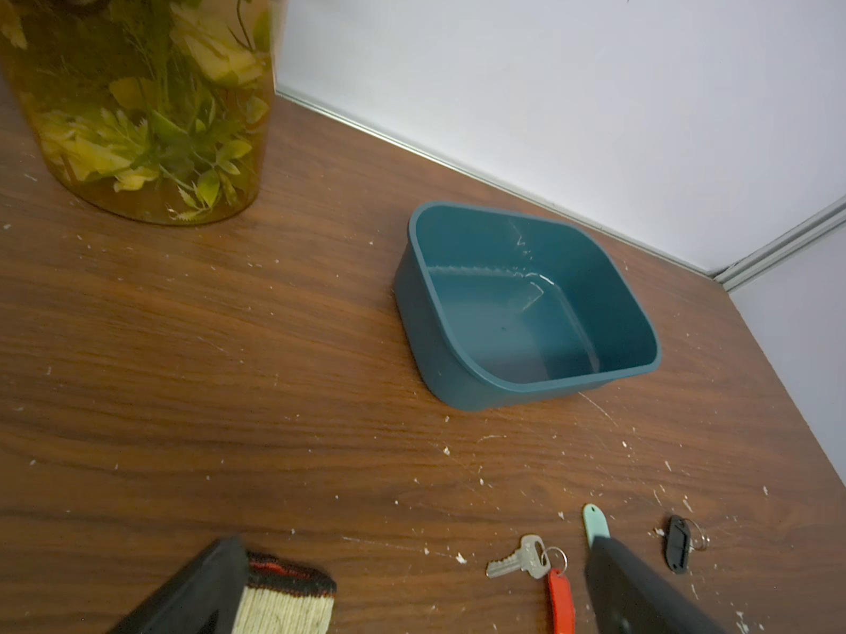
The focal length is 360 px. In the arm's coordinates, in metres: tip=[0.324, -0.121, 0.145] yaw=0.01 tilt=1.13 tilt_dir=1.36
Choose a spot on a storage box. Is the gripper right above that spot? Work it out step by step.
Storage box: pixel (521, 305)
Going straight down, the gripper lands at: (307, 577)
Gap right in the picture ≈ 0.192 m
Gap up in the picture ≈ 0.239 m
Picture right, in the arm's axes = (cos(yaw), sin(yaw)) = (cos(0.01), sin(0.01)) = (1.000, 0.010)
Picture up, in the arm's axes = (-sin(yaw), cos(yaw)) = (-0.010, 1.000)
Move = gap right × picture right + gap up × picture up = 0.192 × (1.000, 0.010) + 0.239 × (-0.010, 1.000) = (0.190, 0.241) m
Target = tip + move = (0.324, -0.121) + (0.190, 0.241) = (0.514, 0.120) m
Distance to move = √(0.190² + 0.241²) = 0.307 m
Lined up (within 0.02 m)? 0.307 ≥ 0.02, so no
